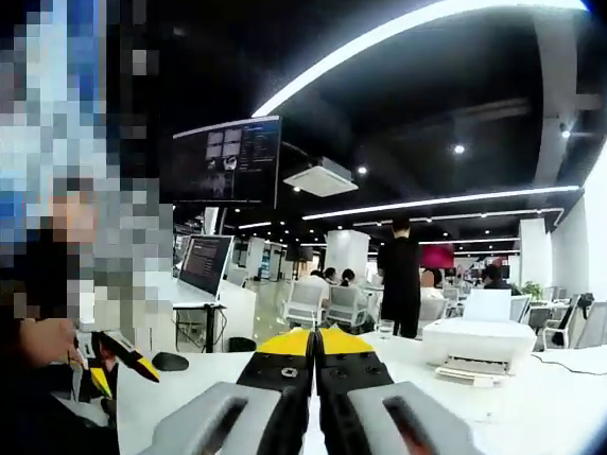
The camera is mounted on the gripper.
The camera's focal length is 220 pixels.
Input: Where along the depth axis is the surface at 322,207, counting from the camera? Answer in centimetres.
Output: 522.4 cm.
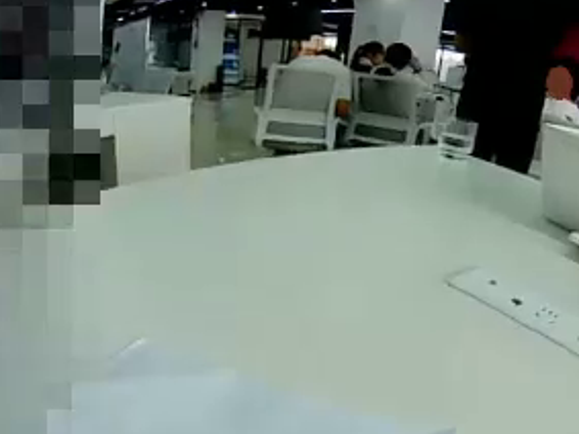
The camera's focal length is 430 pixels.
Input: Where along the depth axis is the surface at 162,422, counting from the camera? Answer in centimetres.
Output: 20.0 cm.
